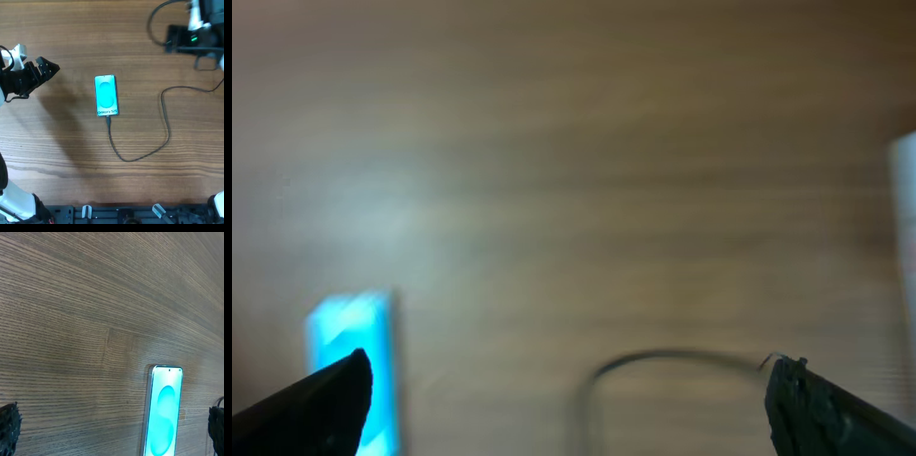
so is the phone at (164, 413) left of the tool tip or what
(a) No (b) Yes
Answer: (a) No
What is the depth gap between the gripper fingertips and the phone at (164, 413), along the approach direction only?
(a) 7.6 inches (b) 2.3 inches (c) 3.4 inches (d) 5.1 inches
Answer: (d) 5.1 inches
